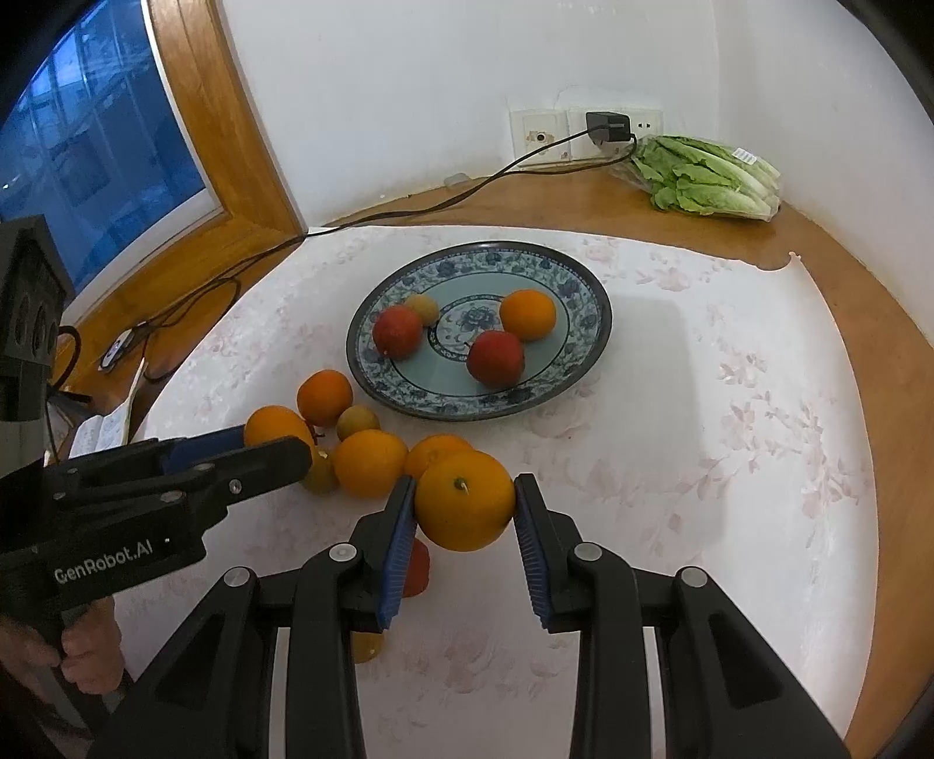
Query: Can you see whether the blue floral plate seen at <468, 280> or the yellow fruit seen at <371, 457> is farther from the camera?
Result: The blue floral plate.
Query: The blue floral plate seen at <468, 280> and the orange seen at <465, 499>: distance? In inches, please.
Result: 8.4 inches.
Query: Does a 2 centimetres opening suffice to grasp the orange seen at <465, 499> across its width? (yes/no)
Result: No.
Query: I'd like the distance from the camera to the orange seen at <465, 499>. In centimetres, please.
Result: 9.8 centimetres.
